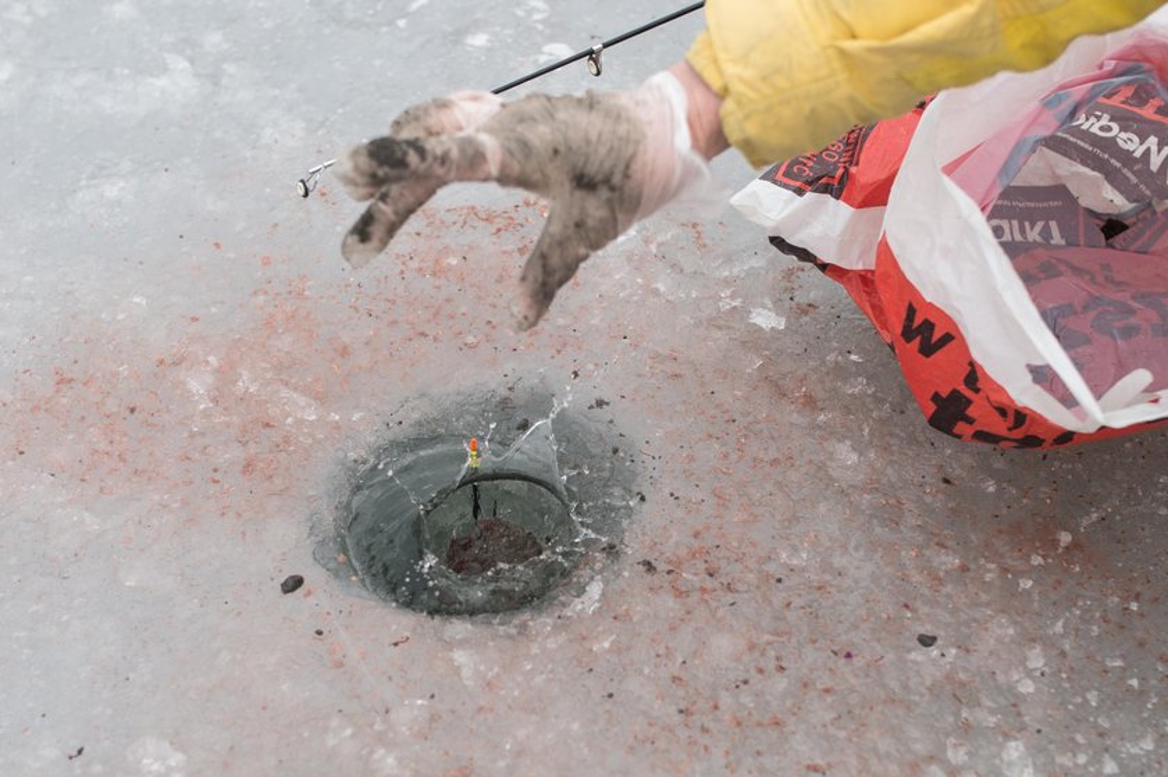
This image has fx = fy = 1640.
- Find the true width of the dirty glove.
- 11.0 centimeters
